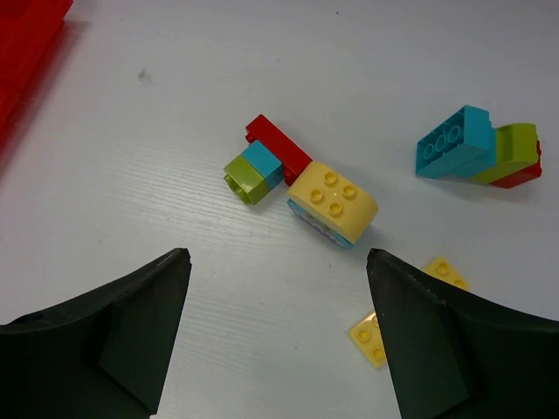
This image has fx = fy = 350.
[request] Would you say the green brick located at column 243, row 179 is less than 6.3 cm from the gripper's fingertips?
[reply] No.
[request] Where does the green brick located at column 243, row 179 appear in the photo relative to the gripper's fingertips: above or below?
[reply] Above.
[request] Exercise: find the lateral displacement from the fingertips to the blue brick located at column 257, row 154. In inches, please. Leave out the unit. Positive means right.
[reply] -0.7
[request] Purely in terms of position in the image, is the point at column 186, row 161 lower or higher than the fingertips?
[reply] Higher.
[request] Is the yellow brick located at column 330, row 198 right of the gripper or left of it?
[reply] right
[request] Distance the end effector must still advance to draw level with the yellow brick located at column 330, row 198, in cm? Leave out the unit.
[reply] 7.9
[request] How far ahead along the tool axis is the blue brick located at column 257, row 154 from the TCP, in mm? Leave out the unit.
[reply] 135
